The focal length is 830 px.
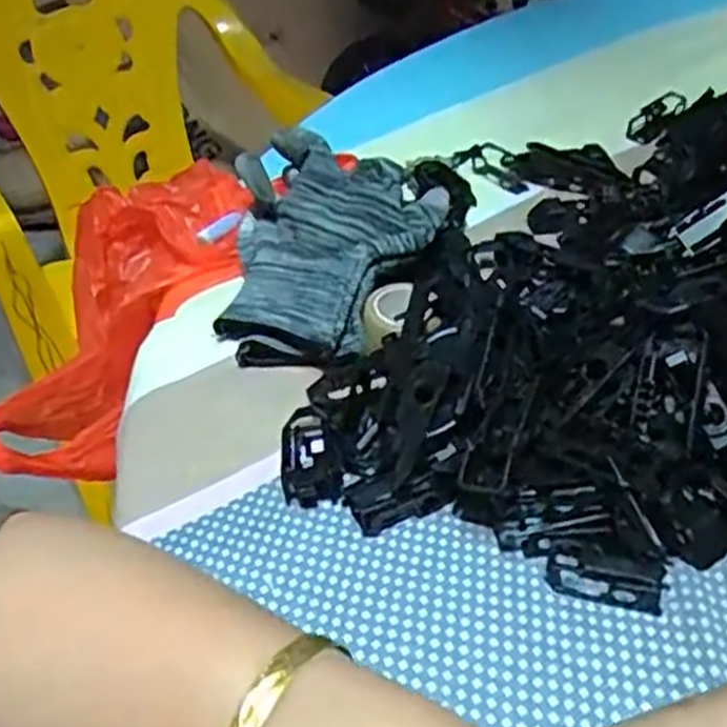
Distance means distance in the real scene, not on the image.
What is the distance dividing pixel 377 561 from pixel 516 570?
0.051 m

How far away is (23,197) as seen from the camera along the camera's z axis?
2.269 m

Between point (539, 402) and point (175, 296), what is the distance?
0.239 m

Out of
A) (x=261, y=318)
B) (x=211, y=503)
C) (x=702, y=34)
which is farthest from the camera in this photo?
(x=702, y=34)

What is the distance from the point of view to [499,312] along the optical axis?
351 millimetres

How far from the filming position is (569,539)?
0.304 metres

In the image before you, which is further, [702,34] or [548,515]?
[702,34]

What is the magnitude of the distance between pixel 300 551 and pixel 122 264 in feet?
0.946

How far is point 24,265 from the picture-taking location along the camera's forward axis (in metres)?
1.032

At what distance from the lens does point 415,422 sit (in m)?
0.330

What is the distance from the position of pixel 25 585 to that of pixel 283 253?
0.763 ft

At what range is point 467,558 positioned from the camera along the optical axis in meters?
0.314

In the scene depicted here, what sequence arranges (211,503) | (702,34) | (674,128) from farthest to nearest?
(702,34)
(674,128)
(211,503)

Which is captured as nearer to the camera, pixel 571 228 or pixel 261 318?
pixel 261 318

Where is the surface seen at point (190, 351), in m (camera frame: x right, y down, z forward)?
(-0.089, -0.006, 0.427)

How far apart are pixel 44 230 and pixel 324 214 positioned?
83.37 inches

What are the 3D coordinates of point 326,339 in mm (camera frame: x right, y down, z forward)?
(-17, -11, 393)

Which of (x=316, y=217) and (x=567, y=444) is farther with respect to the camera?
(x=316, y=217)

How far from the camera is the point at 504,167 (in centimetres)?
52.6

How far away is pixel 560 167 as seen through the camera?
20.51 inches

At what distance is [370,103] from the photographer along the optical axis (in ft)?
2.275

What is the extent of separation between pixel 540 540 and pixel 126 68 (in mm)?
1361

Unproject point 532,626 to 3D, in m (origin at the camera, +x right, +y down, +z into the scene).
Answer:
(0.058, 0.091, 0.291)
